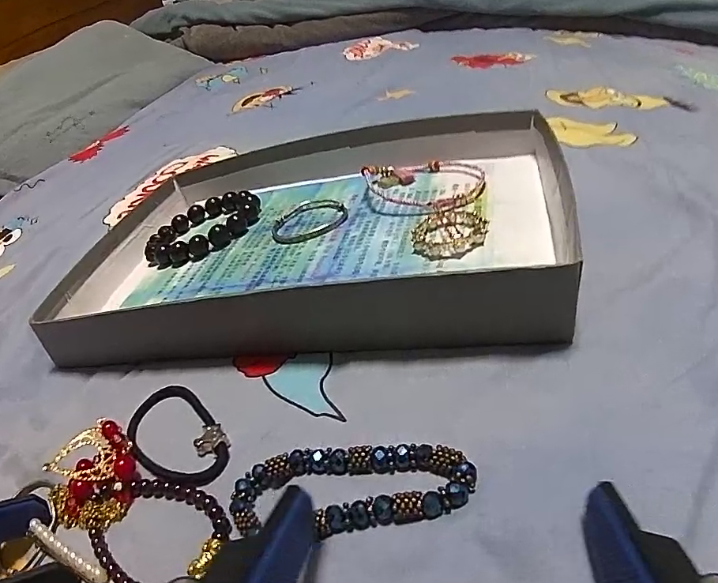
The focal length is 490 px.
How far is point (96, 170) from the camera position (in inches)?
23.99

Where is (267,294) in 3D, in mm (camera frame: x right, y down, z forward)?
(-35, 0, 185)

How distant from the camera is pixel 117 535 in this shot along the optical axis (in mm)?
146

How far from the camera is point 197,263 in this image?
0.307 metres

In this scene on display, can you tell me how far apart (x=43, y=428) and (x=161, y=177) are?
0.335 metres

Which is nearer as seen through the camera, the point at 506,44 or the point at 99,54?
the point at 506,44

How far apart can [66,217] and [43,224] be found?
46 millimetres

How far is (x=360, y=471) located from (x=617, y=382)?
3.61 inches

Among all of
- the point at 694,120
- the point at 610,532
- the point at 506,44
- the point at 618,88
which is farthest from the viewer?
the point at 506,44

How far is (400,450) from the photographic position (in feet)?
0.472

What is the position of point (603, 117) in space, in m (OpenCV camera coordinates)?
(0.207, -0.164, 0.376)

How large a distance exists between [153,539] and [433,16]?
114.3 centimetres

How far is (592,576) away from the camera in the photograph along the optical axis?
9.5 cm

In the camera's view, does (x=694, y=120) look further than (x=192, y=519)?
Yes

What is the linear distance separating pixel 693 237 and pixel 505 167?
0.131m

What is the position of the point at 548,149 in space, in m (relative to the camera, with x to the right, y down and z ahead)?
(0.106, -0.086, 0.261)

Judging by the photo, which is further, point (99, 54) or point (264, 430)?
point (99, 54)

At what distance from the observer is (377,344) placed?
0.189 m

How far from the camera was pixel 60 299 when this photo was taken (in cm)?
27.2

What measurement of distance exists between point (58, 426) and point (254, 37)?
3.829 ft

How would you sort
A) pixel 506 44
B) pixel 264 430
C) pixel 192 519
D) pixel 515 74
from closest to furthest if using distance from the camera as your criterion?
pixel 192 519 → pixel 264 430 → pixel 515 74 → pixel 506 44

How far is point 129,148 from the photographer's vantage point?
652 mm

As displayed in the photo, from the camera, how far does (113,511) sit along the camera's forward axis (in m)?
0.155
